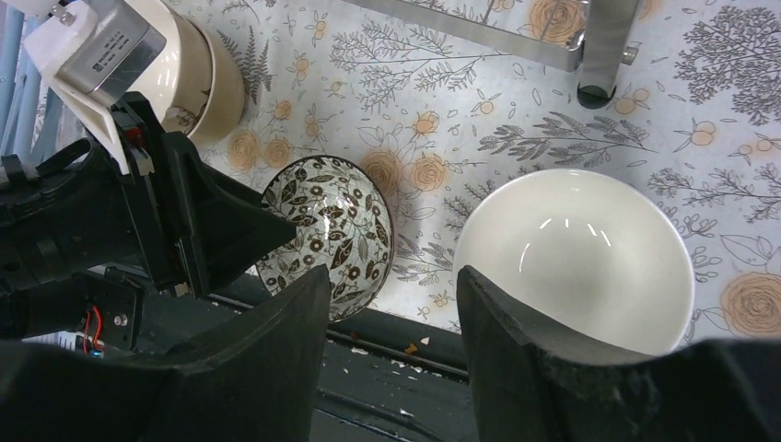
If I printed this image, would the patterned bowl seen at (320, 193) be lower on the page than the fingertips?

no

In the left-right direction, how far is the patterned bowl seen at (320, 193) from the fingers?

5.5 centimeters to the left

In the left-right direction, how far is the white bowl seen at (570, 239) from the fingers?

11.9 centimeters to the right

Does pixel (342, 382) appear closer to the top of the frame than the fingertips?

no

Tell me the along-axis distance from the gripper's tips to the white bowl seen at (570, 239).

approx. 8.2 centimeters

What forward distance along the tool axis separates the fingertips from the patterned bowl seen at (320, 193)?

approx. 13.0 centimeters

